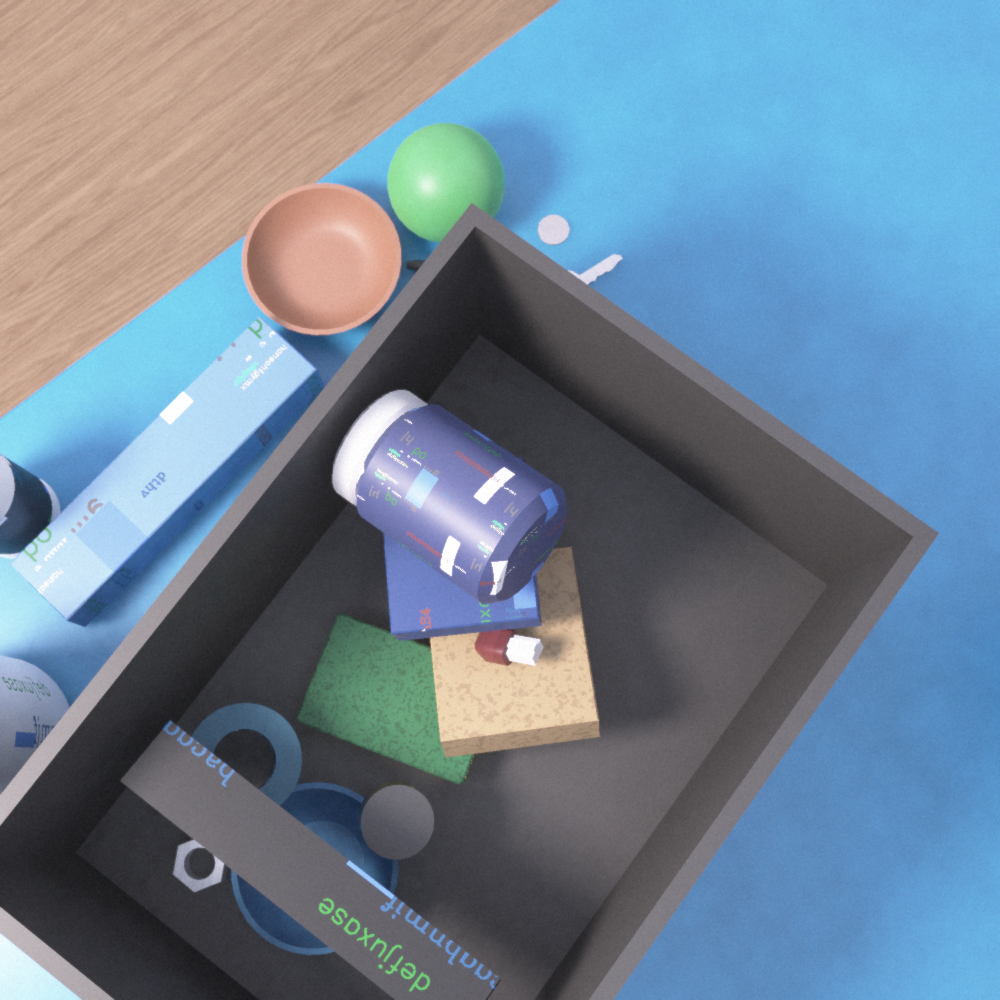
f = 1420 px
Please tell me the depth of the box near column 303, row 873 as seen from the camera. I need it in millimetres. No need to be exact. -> In this image, the depth of the box near column 303, row 873 is roughly 652 millimeters.
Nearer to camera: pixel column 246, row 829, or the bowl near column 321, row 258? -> When pixel column 246, row 829 and the bowl near column 321, row 258 are compared by distance to the camera, the closer is pixel column 246, row 829.
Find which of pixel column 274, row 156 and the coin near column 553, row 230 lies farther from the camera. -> Comparing the coin near column 553, row 230 and pixel column 274, row 156, the more distant object is pixel column 274, row 156.
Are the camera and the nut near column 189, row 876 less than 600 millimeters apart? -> no
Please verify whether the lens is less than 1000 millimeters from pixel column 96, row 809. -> yes
